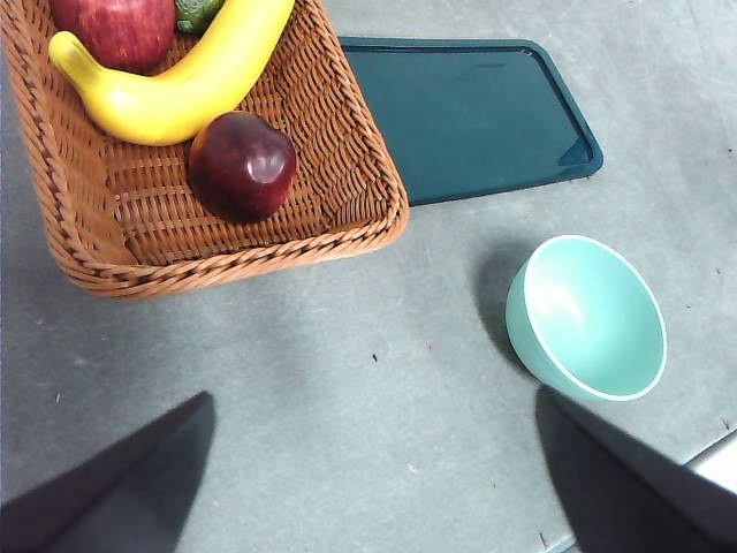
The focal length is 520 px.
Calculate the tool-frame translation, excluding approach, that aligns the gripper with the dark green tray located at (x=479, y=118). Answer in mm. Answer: 93 right, 40 up
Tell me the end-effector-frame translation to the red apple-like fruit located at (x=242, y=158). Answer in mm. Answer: 76 left, 31 up, 191 forward
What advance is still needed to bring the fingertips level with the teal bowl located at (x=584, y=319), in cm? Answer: 28.9
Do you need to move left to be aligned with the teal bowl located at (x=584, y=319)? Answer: nope
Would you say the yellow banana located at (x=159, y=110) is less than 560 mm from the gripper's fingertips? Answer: yep
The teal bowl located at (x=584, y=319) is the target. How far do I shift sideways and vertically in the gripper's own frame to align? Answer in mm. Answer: 170 right, 114 down
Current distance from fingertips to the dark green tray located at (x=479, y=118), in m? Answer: 0.408
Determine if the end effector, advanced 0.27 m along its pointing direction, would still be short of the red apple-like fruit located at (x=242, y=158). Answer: nope
